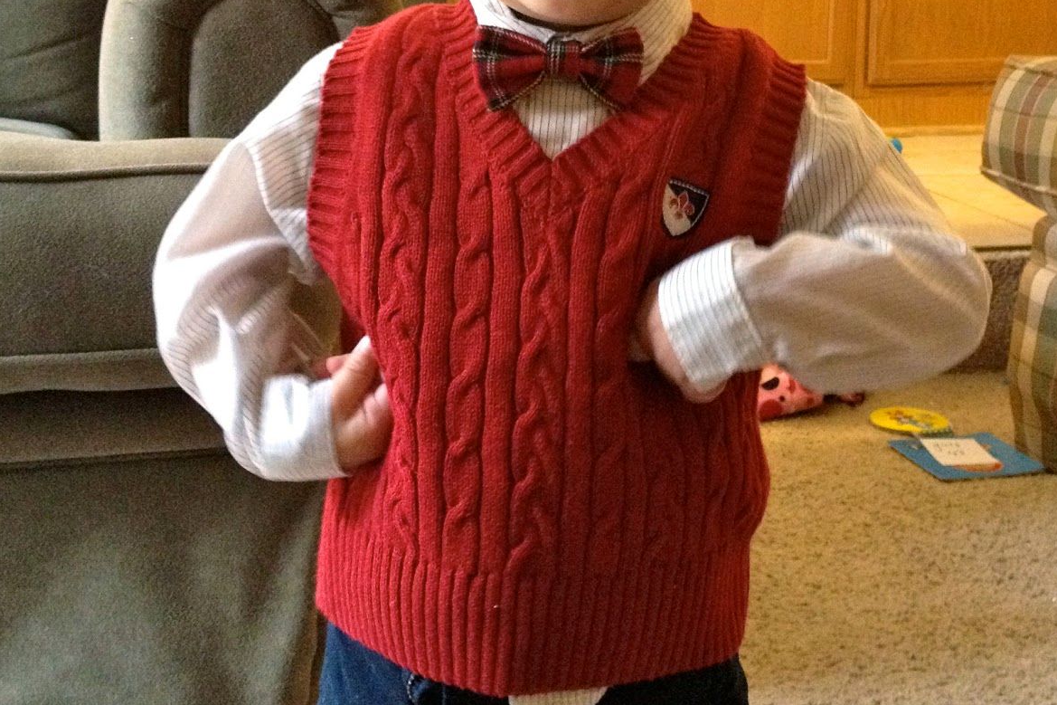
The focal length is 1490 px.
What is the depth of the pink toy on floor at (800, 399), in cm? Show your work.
Endpoints: (757, 411), (865, 393)
Actual span: about 15.4 cm
Span in pixels = sqrt((865 - 757)^2 + (411 - 393)^2) = 109 px
Depth = focal length * actual span / span in pixels = 1490 * 15.4 / 109 = 210.5 cm
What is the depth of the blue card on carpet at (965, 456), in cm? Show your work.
Endpoints: (889, 442), (1043, 471)
Actual span: about 20.1 cm
Span in pixels = sqrt((1043 - 889)^2 + (471 - 442)^2) = 157 px
Depth = focal length * actual span / span in pixels = 1490 * 20.1 / 157 = 190.8 cm
